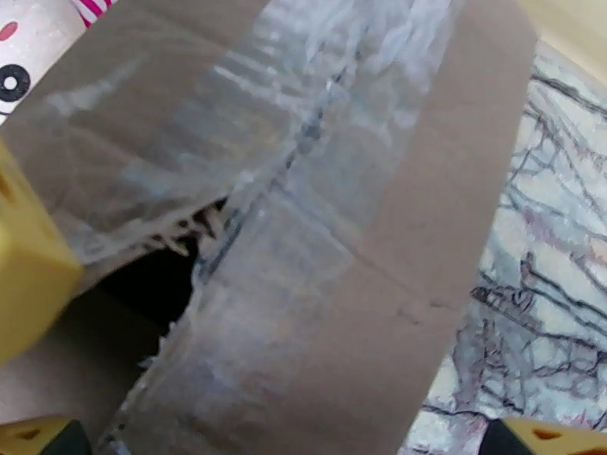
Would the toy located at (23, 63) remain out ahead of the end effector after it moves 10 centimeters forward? yep
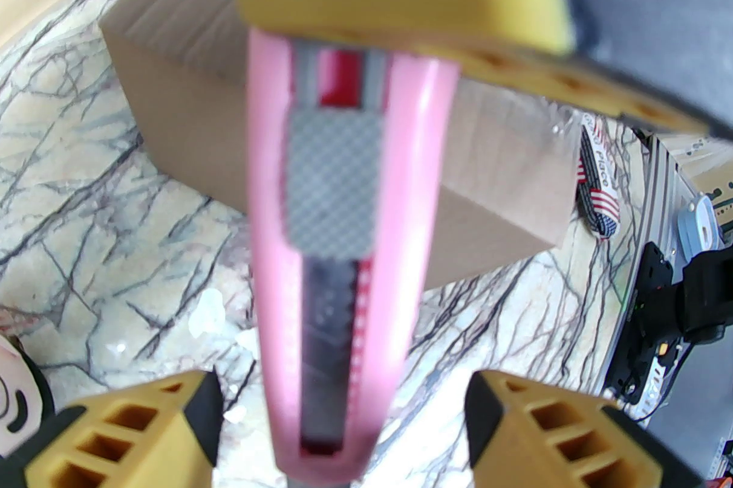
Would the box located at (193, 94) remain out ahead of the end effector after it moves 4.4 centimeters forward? yep
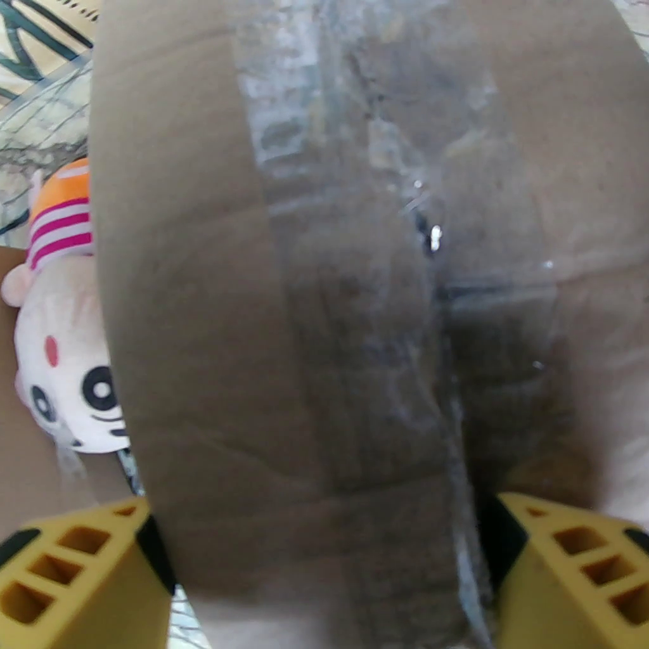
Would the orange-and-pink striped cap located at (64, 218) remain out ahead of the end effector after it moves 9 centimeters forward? yep
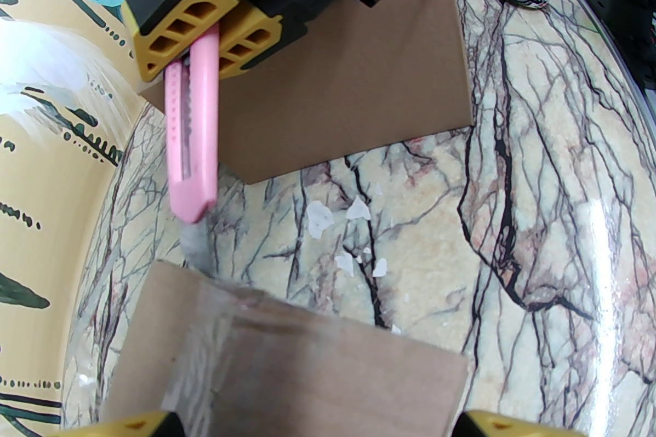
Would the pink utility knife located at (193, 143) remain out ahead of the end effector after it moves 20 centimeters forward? nope
